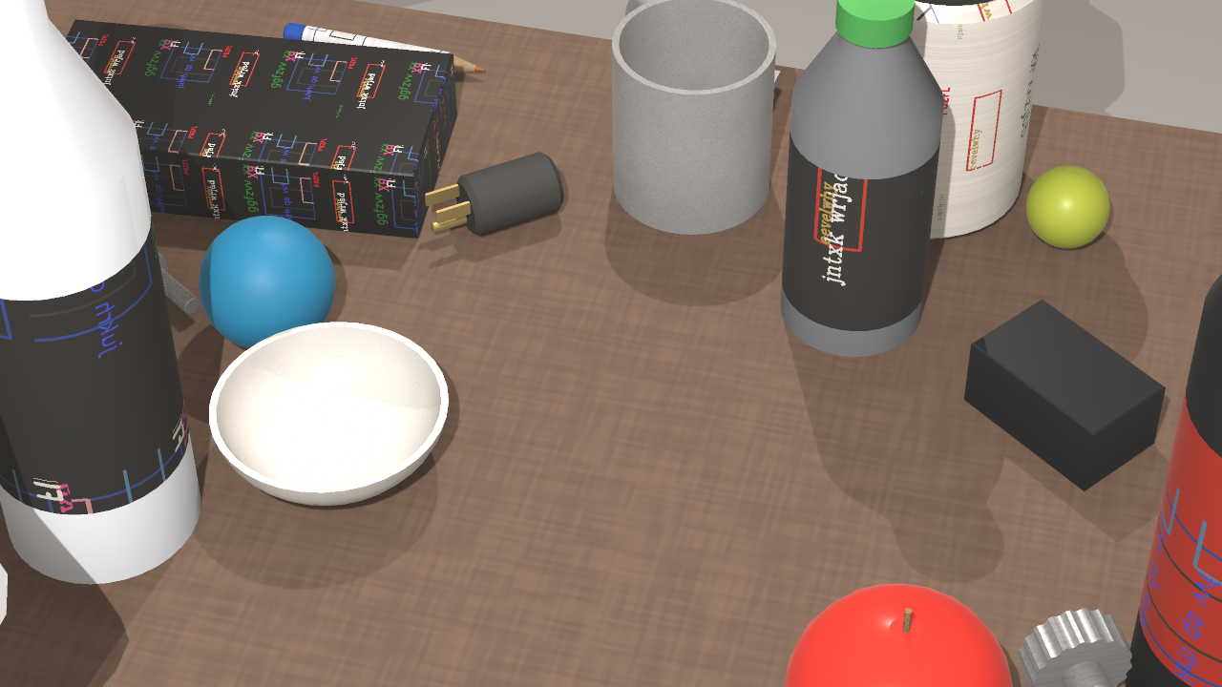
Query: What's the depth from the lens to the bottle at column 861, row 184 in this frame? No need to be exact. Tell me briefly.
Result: Roughly 39 in.
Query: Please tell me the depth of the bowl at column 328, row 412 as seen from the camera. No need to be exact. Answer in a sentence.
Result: It's 41 in away.
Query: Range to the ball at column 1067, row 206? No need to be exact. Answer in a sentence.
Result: It's 43 in away.
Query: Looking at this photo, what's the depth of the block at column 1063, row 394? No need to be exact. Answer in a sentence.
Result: It's about 40 in away.
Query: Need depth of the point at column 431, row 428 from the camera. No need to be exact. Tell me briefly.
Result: 40 in, roughly.
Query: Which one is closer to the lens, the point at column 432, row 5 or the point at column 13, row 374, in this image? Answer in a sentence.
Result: Pretty sure it's the point at column 13, row 374.
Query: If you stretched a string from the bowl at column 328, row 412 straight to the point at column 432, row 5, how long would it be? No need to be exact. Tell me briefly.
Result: About 54 in, straight-line.
